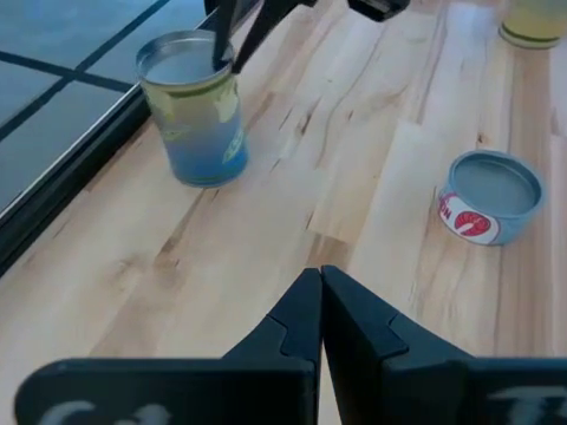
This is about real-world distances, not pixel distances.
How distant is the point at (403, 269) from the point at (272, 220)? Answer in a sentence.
The vector from the point at (272, 220) to the point at (403, 269) has a length of 10.3 cm.
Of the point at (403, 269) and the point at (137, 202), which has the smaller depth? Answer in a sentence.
Depth-wise, of the point at (403, 269) and the point at (137, 202), the nearer is the point at (403, 269).
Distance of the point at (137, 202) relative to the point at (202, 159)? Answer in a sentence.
The point at (137, 202) lies at a distance from the point at (202, 159) of about 6.8 cm.
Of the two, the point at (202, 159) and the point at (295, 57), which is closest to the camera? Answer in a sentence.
Of the point at (295, 57) and the point at (202, 159), the one nearer the lens is the point at (202, 159).
